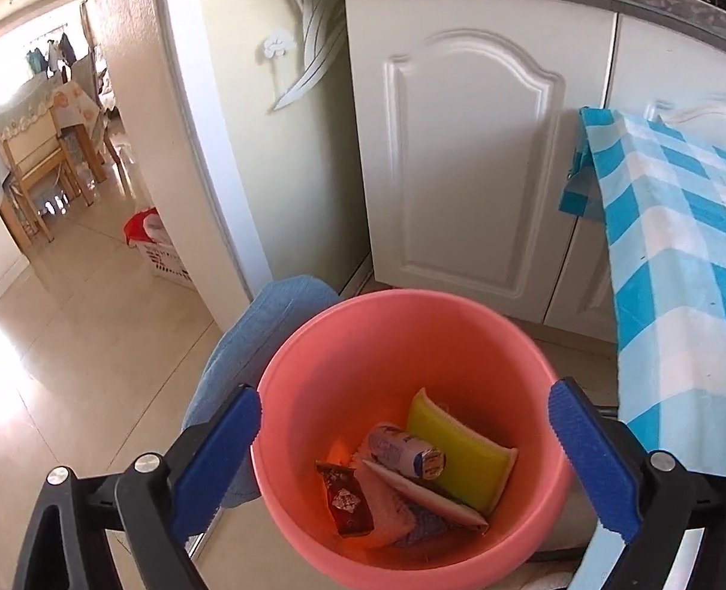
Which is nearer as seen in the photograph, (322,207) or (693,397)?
(693,397)

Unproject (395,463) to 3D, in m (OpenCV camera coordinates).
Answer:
(0.028, 0.158, 0.318)

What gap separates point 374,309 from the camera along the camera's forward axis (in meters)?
0.30

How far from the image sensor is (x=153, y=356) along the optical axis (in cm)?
95.7

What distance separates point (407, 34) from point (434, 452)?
0.55 meters

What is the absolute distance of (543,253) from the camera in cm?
60.7

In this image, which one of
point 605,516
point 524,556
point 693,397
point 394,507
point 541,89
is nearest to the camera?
point 605,516

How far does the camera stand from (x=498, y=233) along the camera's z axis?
2.049ft

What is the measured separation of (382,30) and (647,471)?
0.60 m

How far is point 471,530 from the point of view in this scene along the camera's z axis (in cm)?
29.1

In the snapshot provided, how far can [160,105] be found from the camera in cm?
38.8

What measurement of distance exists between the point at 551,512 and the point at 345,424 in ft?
0.81

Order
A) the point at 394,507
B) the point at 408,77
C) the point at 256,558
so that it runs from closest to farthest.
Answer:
the point at 394,507
the point at 408,77
the point at 256,558

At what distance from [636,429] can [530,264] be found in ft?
1.77

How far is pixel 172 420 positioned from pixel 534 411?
87.2cm

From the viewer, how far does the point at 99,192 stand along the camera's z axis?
74.63 inches

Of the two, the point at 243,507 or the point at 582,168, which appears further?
the point at 243,507

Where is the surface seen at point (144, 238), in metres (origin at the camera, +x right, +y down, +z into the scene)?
(-0.718, -0.175, 1.040)

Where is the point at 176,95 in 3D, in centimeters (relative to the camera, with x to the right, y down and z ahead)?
(-23.4, -23.5, 35.7)

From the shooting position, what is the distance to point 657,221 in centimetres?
20.4

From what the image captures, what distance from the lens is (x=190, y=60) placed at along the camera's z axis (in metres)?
0.33

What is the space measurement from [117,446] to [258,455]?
0.87m

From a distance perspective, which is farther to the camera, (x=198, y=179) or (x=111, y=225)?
(x=111, y=225)
